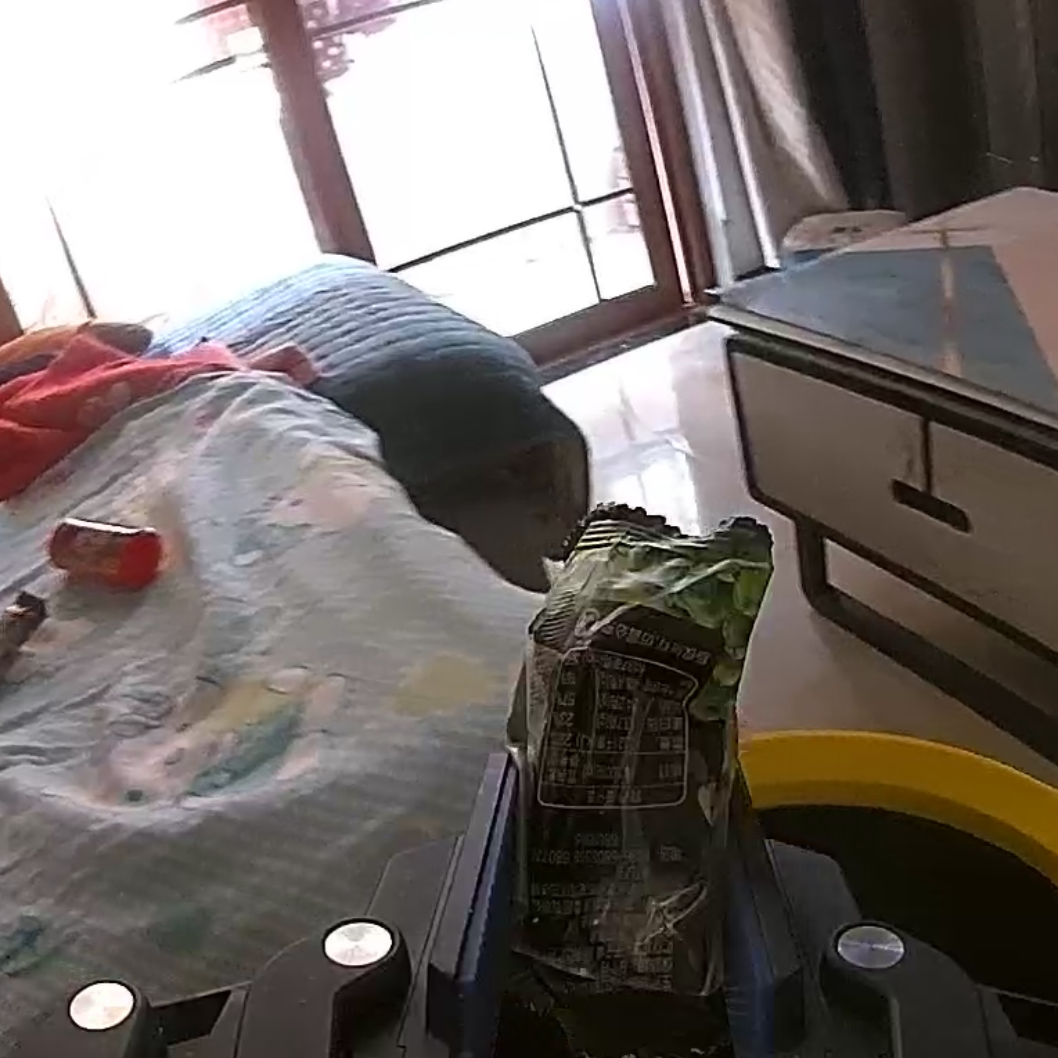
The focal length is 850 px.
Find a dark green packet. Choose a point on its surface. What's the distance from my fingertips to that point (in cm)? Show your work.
Where the fingertips would meet: at (621, 809), depth: about 12.9 cm
Dark green packet: at (637, 643), depth: about 11.1 cm
Forward = object depth - fingertip depth = 11.1 - 12.9 = -1.8 cm
Right of the fingertips: about 0.2 cm
Down from the fingertips: about -2.8 cm
Straight-line distance = sqrt(forward^2 + right^2 + down^2) = sqrt((-1.8)^2 + 0.2^2 + (-2.8)^2) = 3.3 cm
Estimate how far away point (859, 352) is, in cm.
78.3
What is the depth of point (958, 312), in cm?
80.4
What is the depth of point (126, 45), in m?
1.315
